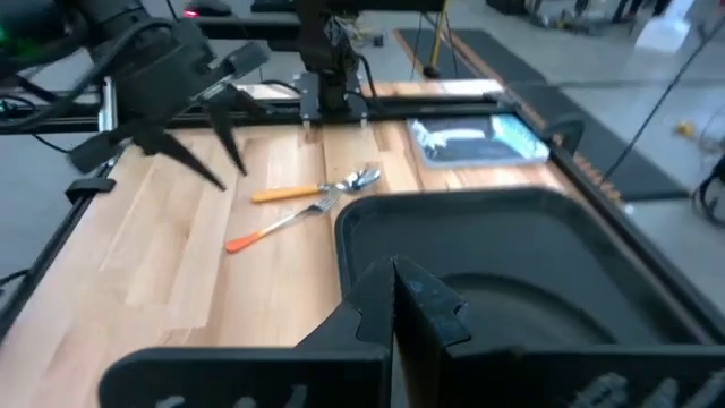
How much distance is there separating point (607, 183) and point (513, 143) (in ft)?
6.195

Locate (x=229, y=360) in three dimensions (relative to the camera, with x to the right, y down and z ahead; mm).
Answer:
(-12, 15, 34)

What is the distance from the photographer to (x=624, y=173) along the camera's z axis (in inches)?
87.69

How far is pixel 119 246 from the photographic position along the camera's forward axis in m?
0.471

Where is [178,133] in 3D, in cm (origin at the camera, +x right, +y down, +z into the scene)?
(-34.3, -13.8, 68.8)

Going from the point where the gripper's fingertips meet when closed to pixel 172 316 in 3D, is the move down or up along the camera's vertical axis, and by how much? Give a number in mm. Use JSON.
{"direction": "down", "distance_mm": 102}

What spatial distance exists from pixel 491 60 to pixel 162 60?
390.5 cm

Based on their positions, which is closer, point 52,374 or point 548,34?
point 52,374

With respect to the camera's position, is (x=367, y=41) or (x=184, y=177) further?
(x=367, y=41)

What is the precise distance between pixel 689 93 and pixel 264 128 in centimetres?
402.5

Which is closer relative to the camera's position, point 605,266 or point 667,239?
point 605,266

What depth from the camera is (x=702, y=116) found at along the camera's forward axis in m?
2.855

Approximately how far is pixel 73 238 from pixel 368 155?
450 millimetres

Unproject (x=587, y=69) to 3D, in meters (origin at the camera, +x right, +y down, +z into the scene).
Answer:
(2.231, -1.341, 3.554)

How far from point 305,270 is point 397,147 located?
31.6 cm

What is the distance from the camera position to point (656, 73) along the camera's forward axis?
353.4 centimetres

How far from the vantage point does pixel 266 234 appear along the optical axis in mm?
497

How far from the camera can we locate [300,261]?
462 millimetres

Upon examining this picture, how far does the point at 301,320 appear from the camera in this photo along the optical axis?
15.70 inches

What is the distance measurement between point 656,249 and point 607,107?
10.089 feet

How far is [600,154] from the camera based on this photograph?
93.86 inches

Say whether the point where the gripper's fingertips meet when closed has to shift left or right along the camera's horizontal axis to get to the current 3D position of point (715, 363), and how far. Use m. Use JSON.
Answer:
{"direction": "right", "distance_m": 0.024}

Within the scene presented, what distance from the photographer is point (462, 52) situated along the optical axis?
3791mm

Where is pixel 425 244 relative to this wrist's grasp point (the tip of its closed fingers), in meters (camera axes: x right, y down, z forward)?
(0.077, 0.032, 0.381)

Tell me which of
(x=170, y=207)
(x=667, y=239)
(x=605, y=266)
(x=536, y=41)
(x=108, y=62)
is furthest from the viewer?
(x=536, y=41)

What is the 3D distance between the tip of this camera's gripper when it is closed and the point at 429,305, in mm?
36

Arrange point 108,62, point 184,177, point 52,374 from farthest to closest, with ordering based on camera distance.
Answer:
point 184,177, point 52,374, point 108,62
